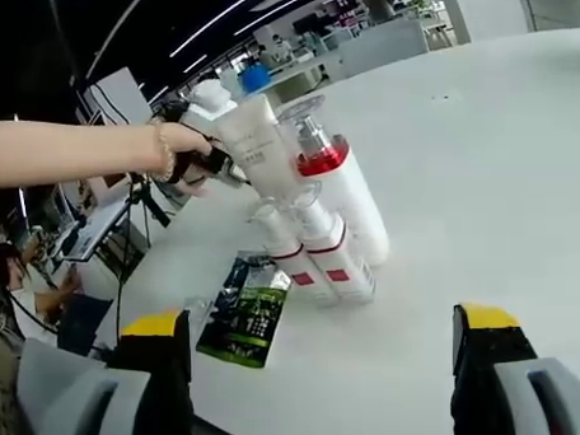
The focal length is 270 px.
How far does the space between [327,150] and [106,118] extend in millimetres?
654

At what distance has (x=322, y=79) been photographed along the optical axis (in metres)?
3.855

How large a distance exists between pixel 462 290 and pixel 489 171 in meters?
0.164

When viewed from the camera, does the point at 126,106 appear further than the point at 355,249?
Yes

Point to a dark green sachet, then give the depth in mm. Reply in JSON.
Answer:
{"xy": [243, 309], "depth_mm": 293}

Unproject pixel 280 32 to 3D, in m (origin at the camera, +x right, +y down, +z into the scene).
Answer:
(-0.285, -3.599, 4.352)

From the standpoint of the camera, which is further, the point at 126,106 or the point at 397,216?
the point at 126,106

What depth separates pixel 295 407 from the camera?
0.178 metres

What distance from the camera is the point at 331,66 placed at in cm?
209.6

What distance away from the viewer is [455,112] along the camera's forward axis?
0.378 metres

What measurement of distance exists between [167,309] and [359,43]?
1.255 meters

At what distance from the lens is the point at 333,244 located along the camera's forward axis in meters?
0.183

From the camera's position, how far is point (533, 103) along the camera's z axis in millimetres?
272

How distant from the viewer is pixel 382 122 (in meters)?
0.493

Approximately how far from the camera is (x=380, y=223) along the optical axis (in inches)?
9.38

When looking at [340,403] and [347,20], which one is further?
[347,20]

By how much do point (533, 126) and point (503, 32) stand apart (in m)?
2.527

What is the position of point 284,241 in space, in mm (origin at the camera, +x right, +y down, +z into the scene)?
(-4, 17, 196)
